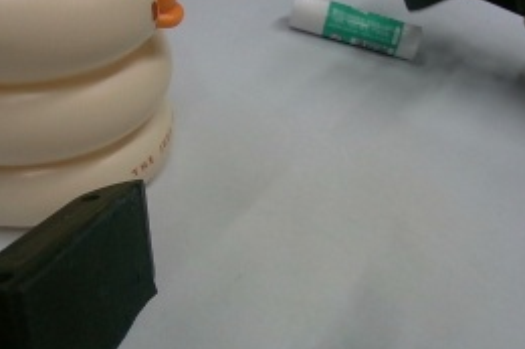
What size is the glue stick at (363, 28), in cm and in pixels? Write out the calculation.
Actual size ≈ 9.5 cm
Opposite edges: (294, 9), (418, 44)
Size in the image = √((418 - 294)² + (44 - 9)²) = 129 px
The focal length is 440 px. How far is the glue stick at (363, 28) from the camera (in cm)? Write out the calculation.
Depth = focal length · actual size / size in the image = 440 · 9.5 / 129 = 32.4 cm
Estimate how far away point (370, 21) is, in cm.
31.9
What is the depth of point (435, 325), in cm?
18.1
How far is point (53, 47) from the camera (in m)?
0.119
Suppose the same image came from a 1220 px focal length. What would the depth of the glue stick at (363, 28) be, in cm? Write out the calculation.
Depth = focal length · actual size / size in the image = 1220 · 9.5 / 129 = 89.8 cm
